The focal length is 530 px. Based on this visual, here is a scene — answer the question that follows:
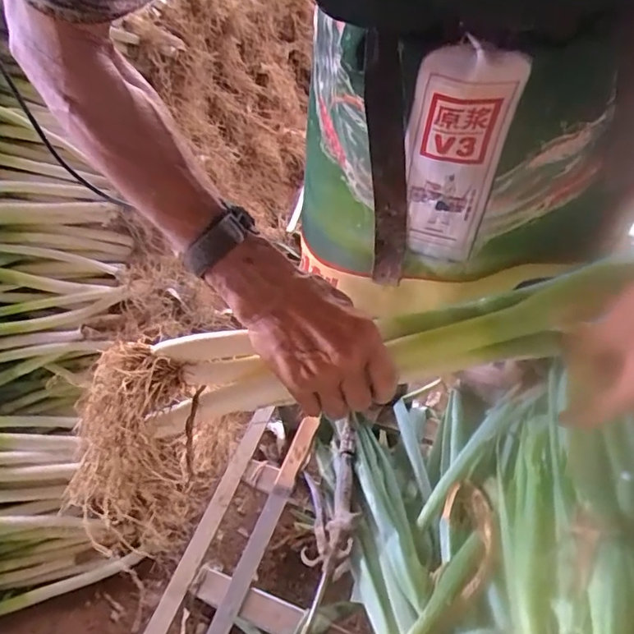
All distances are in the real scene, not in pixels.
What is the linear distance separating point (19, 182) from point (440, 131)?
0.987 metres

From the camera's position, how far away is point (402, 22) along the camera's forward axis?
380 mm

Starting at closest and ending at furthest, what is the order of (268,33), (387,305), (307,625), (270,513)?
(387,305)
(307,625)
(270,513)
(268,33)

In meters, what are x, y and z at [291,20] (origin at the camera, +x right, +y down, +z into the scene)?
(-0.067, -0.790, 1.423)

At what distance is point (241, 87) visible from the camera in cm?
131.6

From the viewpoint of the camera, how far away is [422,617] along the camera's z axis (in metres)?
0.632

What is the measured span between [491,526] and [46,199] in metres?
1.033

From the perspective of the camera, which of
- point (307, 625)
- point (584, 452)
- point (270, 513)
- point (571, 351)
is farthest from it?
point (270, 513)

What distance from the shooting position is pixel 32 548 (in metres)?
1.006

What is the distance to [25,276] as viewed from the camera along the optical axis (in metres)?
1.035

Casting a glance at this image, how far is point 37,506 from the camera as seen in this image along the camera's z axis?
0.997 m

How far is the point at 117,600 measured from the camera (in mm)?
980

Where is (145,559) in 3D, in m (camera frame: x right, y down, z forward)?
(-0.325, 0.460, 1.011)

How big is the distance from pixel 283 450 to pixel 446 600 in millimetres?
548

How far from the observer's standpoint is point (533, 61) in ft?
1.214

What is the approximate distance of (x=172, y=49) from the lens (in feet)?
3.636

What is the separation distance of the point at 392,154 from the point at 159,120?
0.629ft

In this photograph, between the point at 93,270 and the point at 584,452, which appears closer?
the point at 584,452

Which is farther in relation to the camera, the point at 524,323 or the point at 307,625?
the point at 307,625

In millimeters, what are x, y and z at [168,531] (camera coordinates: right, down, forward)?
(-288, 417, 1034)

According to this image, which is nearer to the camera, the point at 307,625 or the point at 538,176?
the point at 538,176

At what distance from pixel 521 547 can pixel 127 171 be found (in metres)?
0.530

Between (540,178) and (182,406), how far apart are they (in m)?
0.359
